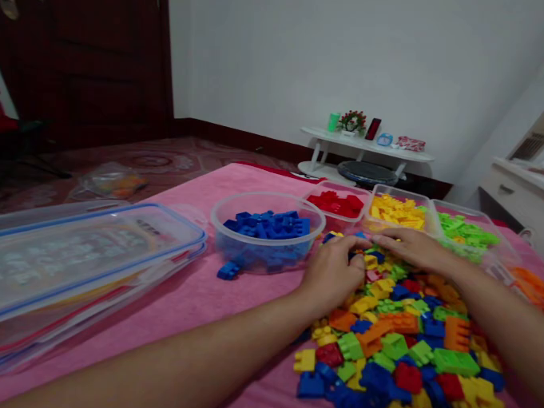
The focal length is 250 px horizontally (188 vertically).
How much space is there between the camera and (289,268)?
1.149ft

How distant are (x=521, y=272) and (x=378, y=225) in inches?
9.60

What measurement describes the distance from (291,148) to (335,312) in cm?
219.2

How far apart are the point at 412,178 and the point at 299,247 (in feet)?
5.79

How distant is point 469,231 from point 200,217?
519 millimetres

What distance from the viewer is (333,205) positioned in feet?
1.53

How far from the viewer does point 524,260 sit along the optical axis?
414mm

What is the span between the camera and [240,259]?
1.143 feet

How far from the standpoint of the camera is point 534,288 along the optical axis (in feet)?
0.92

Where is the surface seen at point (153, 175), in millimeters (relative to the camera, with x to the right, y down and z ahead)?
(-825, -279, 2024)

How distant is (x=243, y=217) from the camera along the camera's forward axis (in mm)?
416

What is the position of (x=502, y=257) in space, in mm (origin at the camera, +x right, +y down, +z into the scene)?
(412, 132, 366)

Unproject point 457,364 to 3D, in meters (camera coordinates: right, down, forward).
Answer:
(0.176, 0.205, 0.210)

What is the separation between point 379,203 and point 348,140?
4.703 feet

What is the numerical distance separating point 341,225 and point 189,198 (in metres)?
0.29

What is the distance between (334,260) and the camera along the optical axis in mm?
277

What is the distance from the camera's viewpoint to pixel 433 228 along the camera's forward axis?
0.42 m

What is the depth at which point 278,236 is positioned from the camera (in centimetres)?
37.9
